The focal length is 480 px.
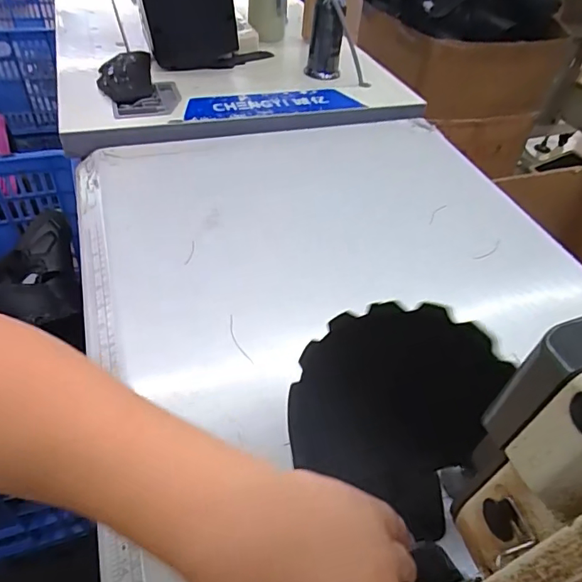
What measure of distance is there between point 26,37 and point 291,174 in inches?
43.13

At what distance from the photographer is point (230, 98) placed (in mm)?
700

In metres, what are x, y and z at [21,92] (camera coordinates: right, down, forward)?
(-0.762, -0.561, 1.338)

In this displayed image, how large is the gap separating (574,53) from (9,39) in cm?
213.2

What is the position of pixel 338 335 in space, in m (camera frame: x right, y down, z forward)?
(0.029, 0.027, 0.293)

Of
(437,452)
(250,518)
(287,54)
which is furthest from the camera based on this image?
(287,54)

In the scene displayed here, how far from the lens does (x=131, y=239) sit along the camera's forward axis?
1.619ft

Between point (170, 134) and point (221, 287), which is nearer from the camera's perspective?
point (221, 287)

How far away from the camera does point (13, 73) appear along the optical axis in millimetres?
1299

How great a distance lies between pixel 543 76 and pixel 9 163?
149.7cm

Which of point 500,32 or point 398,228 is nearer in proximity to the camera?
point 398,228

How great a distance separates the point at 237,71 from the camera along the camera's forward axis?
0.821 metres

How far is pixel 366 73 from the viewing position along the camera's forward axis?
2.646ft

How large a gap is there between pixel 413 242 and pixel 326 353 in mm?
312

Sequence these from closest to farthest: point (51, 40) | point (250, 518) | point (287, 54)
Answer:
point (250, 518) < point (287, 54) < point (51, 40)

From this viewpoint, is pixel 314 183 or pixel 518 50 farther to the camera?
pixel 518 50

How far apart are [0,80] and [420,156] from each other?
123.3cm

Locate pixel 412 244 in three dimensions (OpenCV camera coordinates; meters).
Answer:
(0.141, -0.054, 0.561)

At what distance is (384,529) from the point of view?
229 mm

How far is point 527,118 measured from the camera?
166.5 cm

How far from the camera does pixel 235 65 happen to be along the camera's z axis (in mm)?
829

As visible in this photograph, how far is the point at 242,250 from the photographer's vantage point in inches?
20.12

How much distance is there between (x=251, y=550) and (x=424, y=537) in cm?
16.7
